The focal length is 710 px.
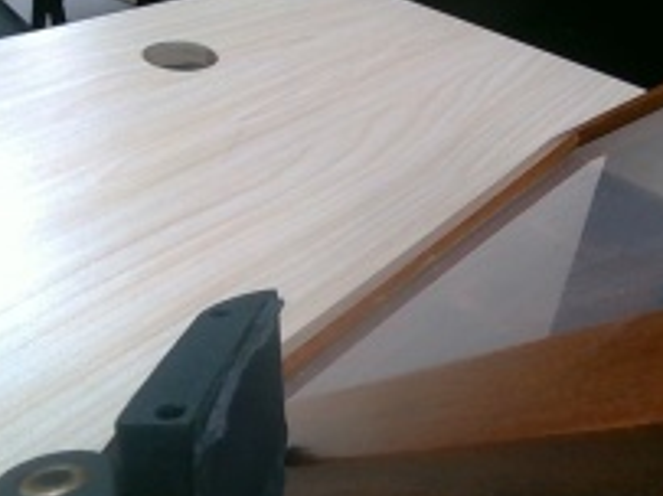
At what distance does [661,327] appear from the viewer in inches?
2.95

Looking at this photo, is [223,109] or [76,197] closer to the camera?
[76,197]

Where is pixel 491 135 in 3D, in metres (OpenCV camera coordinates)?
(0.105, -0.073, 0.459)

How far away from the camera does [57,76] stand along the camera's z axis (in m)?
0.46

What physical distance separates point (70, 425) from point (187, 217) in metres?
0.13

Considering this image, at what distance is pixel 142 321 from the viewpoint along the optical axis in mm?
292

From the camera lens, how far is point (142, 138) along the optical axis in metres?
0.41

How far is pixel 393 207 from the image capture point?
0.38 m

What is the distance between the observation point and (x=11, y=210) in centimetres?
34.3

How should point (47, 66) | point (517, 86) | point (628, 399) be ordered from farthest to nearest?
point (517, 86)
point (47, 66)
point (628, 399)

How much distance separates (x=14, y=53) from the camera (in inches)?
18.81

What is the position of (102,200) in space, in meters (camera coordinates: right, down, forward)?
(-0.109, -0.022, 0.357)

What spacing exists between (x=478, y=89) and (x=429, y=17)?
14.5 cm

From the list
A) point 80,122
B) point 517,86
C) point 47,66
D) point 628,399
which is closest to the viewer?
point 628,399

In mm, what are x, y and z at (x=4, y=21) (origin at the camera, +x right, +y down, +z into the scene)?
(-469, -327, 1094)

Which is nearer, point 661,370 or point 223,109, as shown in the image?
point 661,370

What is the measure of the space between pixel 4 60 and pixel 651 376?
0.48 meters

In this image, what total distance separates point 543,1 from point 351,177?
0.83 meters

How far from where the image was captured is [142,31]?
53.2 centimetres

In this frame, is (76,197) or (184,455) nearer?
(184,455)

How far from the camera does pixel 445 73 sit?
53.4 centimetres

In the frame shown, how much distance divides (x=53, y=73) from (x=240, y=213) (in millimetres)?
186

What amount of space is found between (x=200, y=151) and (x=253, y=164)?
30mm
